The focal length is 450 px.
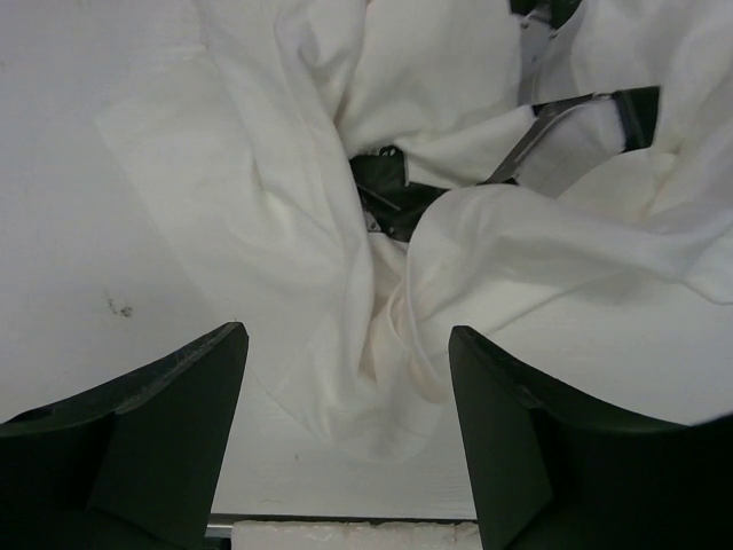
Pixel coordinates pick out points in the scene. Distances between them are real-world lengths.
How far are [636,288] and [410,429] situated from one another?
0.536ft

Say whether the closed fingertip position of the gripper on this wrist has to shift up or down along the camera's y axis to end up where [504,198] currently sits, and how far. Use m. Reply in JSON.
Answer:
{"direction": "up", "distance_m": 0.056}

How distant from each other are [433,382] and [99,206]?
0.738 feet

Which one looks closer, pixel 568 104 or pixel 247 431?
pixel 568 104

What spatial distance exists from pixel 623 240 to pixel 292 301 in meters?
0.180

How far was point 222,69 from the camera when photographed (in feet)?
0.734

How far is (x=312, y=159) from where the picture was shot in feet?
0.747

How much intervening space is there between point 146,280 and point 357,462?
0.583ft

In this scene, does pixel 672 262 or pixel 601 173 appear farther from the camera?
pixel 601 173

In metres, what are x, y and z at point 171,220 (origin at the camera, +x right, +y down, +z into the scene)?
(-0.117, -0.038, 0.272)

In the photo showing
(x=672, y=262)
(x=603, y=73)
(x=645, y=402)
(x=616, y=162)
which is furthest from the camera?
(x=645, y=402)

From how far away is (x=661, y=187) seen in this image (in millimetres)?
205

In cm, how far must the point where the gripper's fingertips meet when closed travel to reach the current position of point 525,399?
7.4

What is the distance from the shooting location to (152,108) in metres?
0.264

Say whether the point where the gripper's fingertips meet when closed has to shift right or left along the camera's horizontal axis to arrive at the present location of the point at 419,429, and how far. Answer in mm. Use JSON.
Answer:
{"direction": "right", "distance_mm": 35}

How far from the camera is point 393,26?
0.703 ft

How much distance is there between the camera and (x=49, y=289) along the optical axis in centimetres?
28.0

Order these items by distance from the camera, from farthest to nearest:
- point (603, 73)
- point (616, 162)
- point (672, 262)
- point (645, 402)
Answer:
point (645, 402) > point (603, 73) > point (616, 162) > point (672, 262)

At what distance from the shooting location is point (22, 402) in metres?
0.291

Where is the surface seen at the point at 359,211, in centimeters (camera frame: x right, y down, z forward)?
(-0.2, -3.7, 23.2)

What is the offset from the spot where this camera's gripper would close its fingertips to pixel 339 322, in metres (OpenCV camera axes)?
(-0.009, 0.008, 0.128)

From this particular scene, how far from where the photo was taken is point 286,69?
210 mm

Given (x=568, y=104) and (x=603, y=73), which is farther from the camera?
(x=603, y=73)

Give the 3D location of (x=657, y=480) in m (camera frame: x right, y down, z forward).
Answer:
(0.034, 0.023, 0.050)

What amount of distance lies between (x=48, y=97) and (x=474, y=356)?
293mm

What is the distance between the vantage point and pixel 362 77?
0.737 feet

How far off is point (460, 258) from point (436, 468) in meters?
0.143
